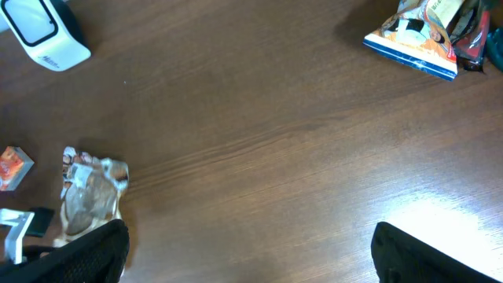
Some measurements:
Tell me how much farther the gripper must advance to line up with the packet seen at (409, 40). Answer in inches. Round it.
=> 13
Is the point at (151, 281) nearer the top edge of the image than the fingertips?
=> No
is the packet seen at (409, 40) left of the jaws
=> No
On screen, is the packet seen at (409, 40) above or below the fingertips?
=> Above
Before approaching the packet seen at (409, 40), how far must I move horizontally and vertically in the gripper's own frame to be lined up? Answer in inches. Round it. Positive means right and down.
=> (9, -2)
